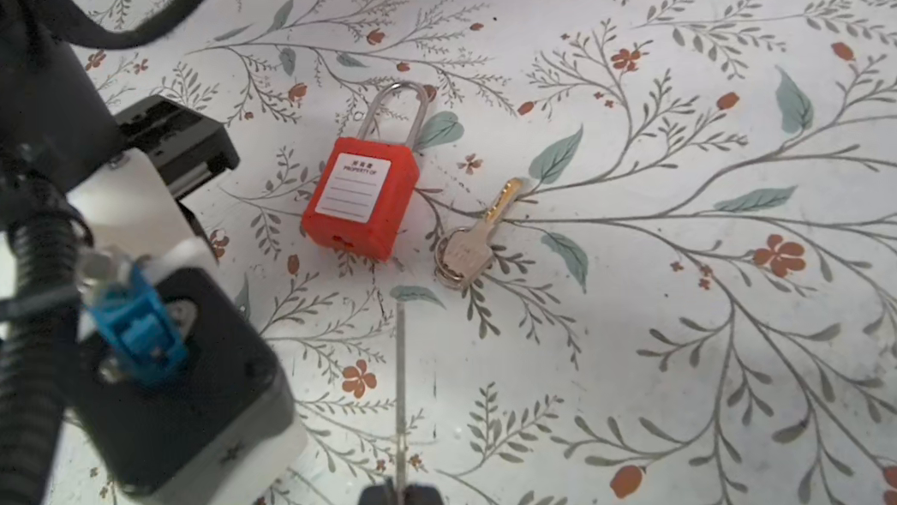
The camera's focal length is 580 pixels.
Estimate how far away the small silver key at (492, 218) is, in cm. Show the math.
Actual span ≈ 5.4 cm
Opposite edges: (443, 282), (523, 179)
Span in the image = √((523 − 443)² + (282 − 179)²) = 130 px
Distance = focal length × actual span ÷ span in the image = 580 × 5.4 ÷ 130 = 24.1 cm
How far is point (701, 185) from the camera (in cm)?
23.1
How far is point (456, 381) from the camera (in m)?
0.220
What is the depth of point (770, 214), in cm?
21.8
